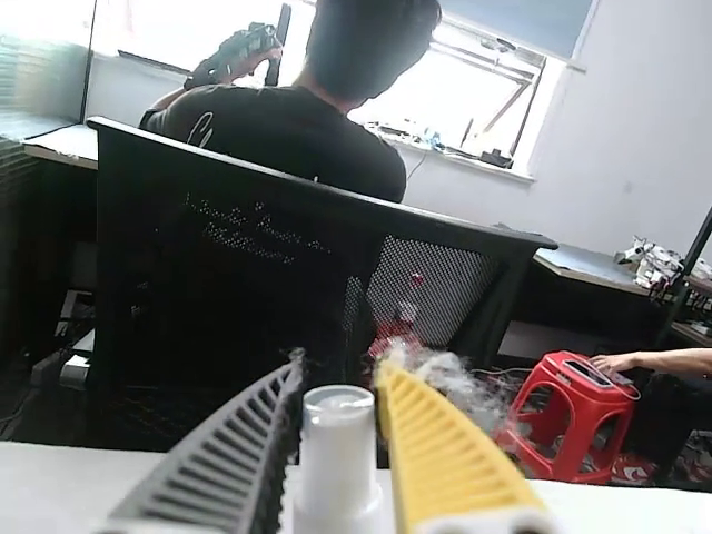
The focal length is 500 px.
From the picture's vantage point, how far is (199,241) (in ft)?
1.683

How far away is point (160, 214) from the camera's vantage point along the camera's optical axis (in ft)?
1.617

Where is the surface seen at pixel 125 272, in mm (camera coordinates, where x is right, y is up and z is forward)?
(-226, -9, 517)

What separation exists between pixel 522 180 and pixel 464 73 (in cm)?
52.6

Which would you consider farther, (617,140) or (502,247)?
(617,140)

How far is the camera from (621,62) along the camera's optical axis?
2109mm

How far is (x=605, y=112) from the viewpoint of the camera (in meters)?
2.178

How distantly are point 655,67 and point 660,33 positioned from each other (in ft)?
0.430

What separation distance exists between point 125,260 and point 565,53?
6.806 feet

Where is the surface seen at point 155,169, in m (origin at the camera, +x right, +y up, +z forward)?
(-0.178, 0.087, 0.470)

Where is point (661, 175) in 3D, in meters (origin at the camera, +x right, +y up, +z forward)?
(1.433, 0.401, 2.312)

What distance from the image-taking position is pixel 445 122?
213.1 centimetres

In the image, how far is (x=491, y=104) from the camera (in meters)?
2.135

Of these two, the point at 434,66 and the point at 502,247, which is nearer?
the point at 502,247

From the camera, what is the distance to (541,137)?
2163 mm

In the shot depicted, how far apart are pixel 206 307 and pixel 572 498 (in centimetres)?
38.9

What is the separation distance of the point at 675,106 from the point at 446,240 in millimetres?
2226

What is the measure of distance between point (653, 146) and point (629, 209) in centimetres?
29.3

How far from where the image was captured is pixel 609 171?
89.36 inches

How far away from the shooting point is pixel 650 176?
2.305 meters
